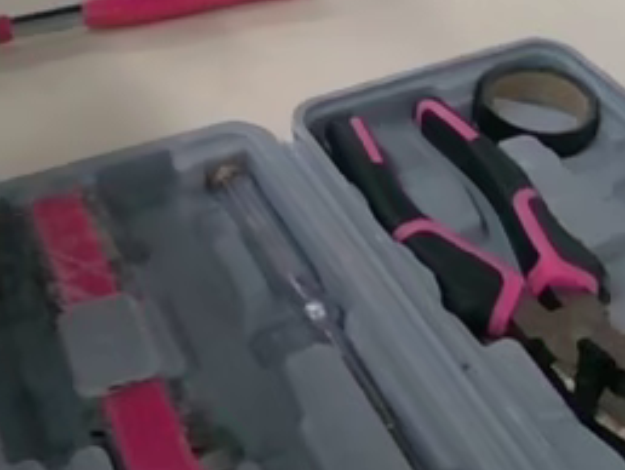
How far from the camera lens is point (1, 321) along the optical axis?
26.5cm

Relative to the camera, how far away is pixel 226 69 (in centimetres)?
38.9

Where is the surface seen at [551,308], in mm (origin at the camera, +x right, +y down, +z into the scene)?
(66, 20, 277)

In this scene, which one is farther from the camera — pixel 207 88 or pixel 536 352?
pixel 207 88

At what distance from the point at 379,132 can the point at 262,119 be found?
0.178 ft

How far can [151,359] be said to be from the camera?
254mm

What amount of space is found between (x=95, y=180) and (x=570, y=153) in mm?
163

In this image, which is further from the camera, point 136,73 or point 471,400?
point 136,73

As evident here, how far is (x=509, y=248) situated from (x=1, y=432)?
15.8 cm

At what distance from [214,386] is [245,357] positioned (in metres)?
0.013

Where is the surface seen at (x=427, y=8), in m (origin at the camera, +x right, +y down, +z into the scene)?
(0.052, -0.104, 0.431)

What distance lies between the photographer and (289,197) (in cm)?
29.7

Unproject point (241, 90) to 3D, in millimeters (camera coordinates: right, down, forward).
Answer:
(-30, -59, 380)

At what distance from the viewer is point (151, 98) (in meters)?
0.374

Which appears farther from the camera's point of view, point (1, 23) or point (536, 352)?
point (1, 23)

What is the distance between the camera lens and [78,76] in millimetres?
379

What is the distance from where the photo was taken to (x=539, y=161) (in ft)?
1.046

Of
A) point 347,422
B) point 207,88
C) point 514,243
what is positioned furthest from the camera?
point 207,88

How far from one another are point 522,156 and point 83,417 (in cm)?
16.6

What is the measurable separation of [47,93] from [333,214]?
147mm

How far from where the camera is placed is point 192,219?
0.990ft

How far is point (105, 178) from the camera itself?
0.298 metres

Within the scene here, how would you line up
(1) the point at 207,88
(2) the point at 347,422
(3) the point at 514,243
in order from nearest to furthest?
(2) the point at 347,422
(3) the point at 514,243
(1) the point at 207,88
